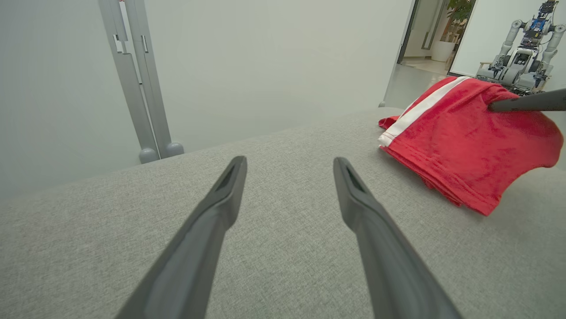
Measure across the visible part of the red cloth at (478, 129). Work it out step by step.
Physical span ≈ 14.9 cm
Opposite edges: (430, 187), (509, 92)
Apparent span = √((509 - 430)² + (187 - 92)²) = 124 px
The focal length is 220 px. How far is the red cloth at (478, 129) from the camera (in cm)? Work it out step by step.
Distance from the camera = focal length × physical span / apparent span = 220 × 14.9 / 124 = 26.4 cm
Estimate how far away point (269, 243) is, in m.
0.187
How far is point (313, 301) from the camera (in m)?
0.150
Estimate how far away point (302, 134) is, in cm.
40.0
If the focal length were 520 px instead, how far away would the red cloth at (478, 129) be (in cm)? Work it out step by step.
Distance from the camera = focal length × physical span / apparent span = 520 × 14.9 / 124 = 62.5 cm
